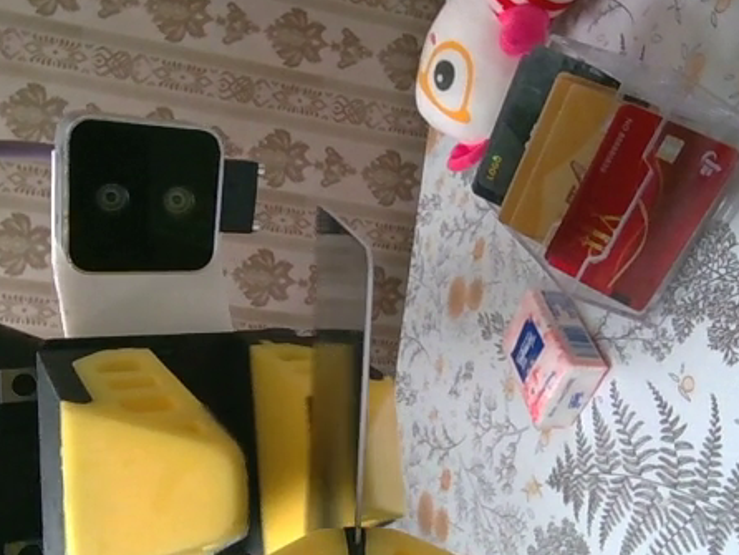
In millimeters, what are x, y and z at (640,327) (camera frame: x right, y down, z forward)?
(145, 27, 350)

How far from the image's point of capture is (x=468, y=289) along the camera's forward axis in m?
0.57

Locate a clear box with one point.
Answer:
(617,176)

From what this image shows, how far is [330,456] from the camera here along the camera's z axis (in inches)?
3.82

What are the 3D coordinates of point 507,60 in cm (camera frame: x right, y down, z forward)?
(9.3, -14.6, 44.7)

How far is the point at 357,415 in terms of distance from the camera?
81mm

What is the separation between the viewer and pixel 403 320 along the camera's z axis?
733mm

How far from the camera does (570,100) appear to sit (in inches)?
13.25

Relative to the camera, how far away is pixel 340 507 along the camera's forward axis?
93 millimetres

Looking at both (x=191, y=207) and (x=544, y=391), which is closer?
(x=191, y=207)

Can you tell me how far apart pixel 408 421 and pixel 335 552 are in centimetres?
60.4

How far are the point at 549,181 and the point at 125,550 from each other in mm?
303

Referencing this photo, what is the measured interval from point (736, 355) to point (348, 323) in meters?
0.26

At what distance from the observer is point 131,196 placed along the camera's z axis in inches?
7.06

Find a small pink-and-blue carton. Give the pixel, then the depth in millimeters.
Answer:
(554, 353), 375 millimeters

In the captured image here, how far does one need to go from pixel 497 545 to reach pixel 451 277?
0.816 feet

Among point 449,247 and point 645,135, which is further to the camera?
point 449,247

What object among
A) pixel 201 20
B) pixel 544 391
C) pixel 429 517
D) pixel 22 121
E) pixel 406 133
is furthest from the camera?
pixel 406 133

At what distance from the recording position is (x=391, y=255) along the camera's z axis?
802 millimetres
